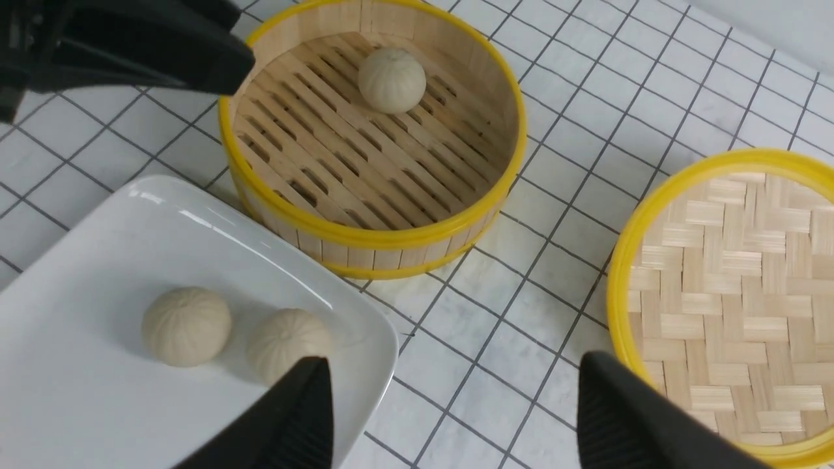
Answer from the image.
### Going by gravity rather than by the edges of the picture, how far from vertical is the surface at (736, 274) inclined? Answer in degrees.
66

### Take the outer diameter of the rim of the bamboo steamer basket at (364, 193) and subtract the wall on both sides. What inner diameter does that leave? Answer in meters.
0.202

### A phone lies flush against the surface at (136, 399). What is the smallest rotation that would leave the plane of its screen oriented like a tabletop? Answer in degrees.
1

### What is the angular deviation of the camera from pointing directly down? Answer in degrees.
28

